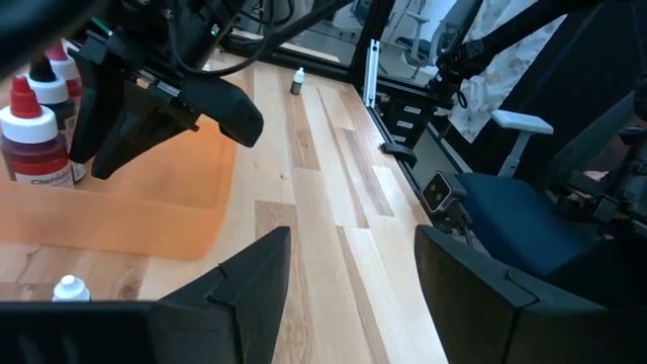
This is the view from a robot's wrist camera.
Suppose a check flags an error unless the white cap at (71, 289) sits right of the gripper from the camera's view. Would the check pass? No.
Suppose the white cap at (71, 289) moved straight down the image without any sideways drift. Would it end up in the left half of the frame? Yes.
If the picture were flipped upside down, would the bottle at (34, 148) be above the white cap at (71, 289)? No.
